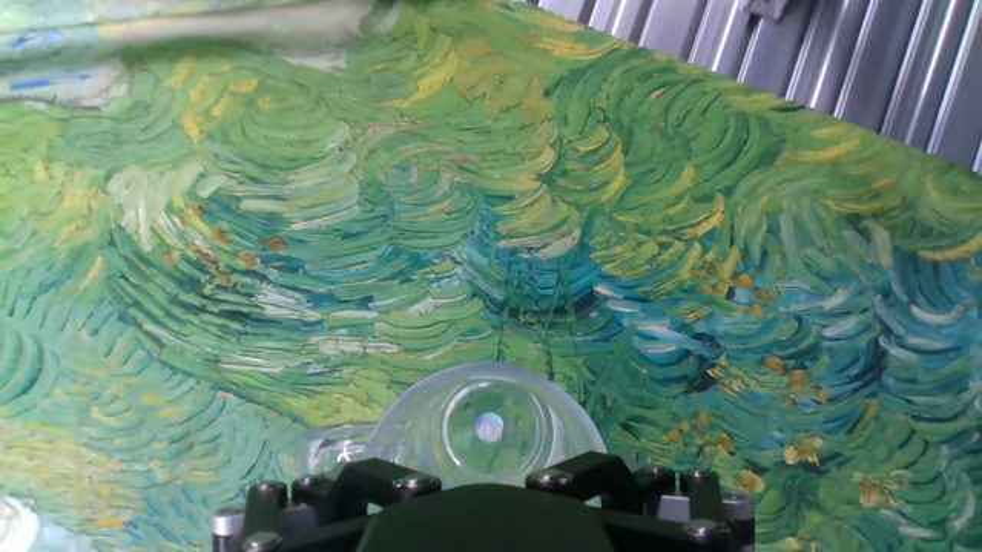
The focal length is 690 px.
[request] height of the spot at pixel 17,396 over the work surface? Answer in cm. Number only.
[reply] 0.0
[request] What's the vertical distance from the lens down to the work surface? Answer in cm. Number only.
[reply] 50.3
